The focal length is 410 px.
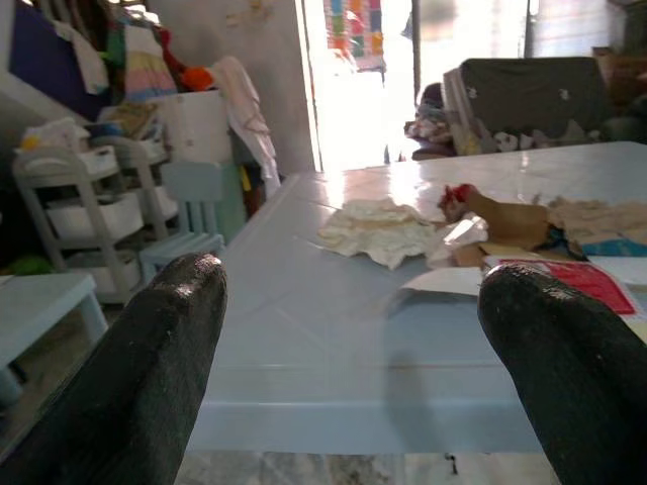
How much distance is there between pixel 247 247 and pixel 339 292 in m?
0.194

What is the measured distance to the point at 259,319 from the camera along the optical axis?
35.8 cm

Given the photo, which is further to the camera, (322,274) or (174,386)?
(322,274)

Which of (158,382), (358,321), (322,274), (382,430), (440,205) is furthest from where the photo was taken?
(440,205)

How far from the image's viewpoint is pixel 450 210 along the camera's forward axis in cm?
51.6

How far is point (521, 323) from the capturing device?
0.277 ft

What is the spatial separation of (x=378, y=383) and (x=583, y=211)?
12.59 inches

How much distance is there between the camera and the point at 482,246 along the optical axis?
16.00 inches

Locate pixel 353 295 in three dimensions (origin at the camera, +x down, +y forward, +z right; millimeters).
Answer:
(51, 382, 25)

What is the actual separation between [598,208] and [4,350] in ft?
3.666

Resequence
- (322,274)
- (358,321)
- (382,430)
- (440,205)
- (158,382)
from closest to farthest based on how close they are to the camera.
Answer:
(158,382) → (382,430) → (358,321) → (322,274) → (440,205)

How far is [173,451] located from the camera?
0.069 meters

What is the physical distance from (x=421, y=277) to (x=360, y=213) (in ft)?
0.565

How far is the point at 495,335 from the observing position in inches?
3.75

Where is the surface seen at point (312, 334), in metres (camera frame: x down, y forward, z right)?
(0.075, 0.328, -0.011)

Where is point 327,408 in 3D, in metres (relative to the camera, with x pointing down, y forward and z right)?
(0.104, 0.253, 0.000)

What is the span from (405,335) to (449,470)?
86.9 cm

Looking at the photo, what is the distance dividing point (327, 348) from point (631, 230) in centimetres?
31.5

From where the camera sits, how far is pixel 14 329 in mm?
944

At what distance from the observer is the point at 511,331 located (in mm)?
88

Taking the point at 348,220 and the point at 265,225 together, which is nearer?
the point at 348,220

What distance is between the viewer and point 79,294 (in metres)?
1.137
